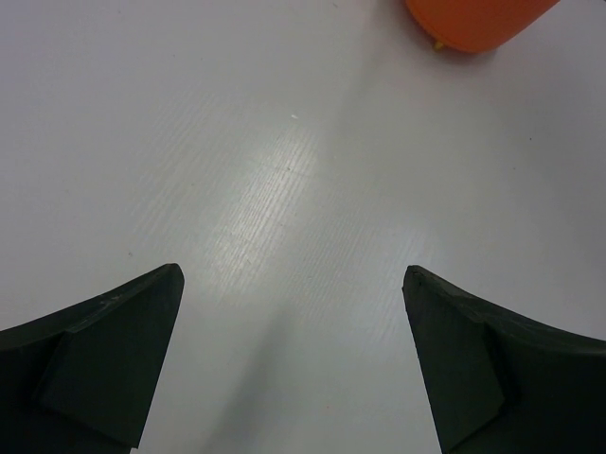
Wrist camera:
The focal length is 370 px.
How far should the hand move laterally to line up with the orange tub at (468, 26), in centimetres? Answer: Right 15 cm.
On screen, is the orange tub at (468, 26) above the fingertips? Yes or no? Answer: Yes.
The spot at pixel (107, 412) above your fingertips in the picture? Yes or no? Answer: No.
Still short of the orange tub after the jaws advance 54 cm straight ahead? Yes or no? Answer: No.
